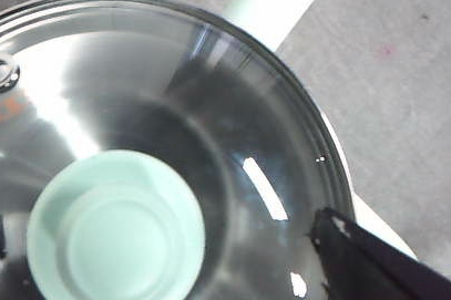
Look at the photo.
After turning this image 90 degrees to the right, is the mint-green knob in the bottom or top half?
top
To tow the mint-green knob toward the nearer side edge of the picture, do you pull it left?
yes
